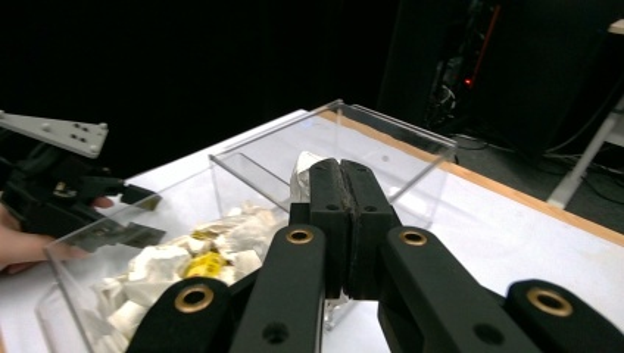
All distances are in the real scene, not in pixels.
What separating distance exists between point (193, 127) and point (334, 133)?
0.813 metres

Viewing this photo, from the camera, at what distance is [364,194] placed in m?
0.090

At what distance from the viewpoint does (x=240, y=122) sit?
1.220 meters

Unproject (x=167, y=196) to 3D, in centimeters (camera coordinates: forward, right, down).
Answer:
(27.2, -12.3, 1.7)

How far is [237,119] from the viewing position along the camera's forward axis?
1.207m

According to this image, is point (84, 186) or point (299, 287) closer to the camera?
point (299, 287)

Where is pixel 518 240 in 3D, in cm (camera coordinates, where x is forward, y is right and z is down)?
(36.3, 23.7, 7.4)

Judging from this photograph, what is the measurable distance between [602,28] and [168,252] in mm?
1645

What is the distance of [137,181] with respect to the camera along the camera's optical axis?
1.435ft

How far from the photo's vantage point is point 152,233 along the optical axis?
0.905ft

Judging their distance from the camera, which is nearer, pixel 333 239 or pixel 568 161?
pixel 333 239

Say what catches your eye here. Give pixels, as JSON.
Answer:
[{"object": "white packet", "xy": [303, 171]}]

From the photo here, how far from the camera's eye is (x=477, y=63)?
5.981 feet

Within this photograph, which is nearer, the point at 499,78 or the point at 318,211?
the point at 318,211

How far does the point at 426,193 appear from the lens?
1.020ft

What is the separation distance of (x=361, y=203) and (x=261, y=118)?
1.236 metres

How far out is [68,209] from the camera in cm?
27.9

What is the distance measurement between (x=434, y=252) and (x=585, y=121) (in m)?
2.009
